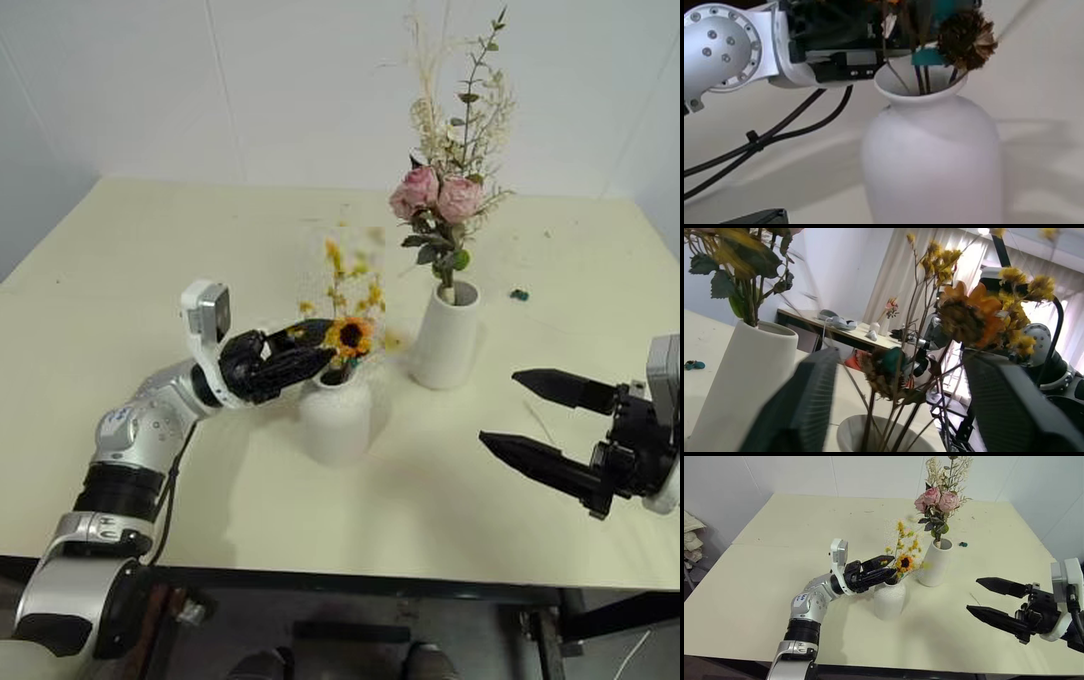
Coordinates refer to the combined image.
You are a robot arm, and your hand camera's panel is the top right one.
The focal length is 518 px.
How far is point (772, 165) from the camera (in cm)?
44.1
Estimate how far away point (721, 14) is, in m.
0.330
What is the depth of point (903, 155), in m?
0.255
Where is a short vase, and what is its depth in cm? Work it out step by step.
Location: (933, 206)
Opposite edges: (864, 185), (1003, 179)
Apparent span = sqrt((1003 - 864)^2 + (185 - 179)^2) = 139 px
Physical span ≈ 7.5 cm
Distance = focal length * physical span / apparent span = 518 * 7.5 / 139 = 27.9 cm
